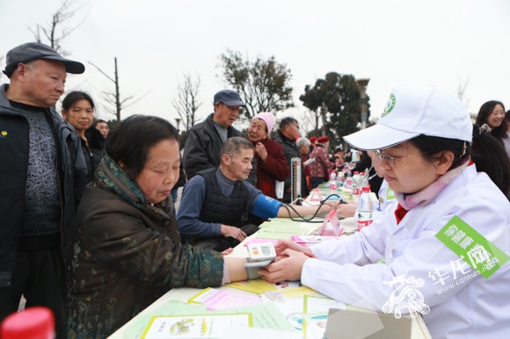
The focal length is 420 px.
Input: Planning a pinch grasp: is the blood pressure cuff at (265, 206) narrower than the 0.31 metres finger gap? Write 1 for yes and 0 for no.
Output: 1
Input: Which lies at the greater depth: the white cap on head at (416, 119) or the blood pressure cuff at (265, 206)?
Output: The blood pressure cuff.
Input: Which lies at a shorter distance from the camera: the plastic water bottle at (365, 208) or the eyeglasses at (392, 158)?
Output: The eyeglasses.
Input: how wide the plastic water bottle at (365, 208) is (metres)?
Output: About 0.06 metres.
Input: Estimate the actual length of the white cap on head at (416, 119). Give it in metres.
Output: About 0.31 metres.
